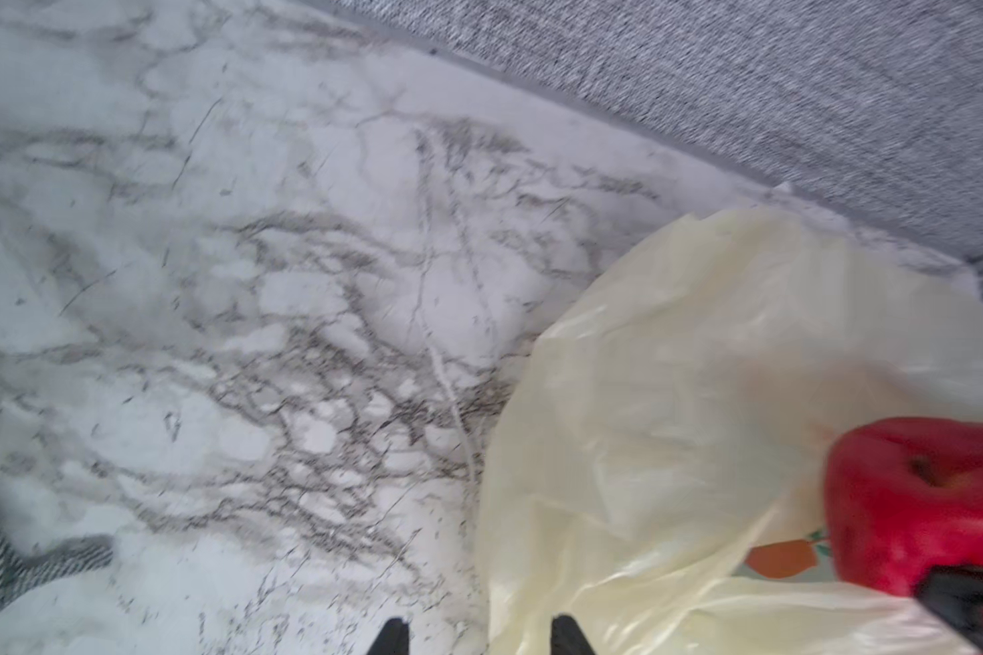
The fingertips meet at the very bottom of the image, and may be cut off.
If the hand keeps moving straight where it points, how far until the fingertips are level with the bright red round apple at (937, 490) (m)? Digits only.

0.072

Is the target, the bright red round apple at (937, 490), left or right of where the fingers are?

right

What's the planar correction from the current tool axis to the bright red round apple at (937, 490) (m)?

0.177 right, 0.023 down

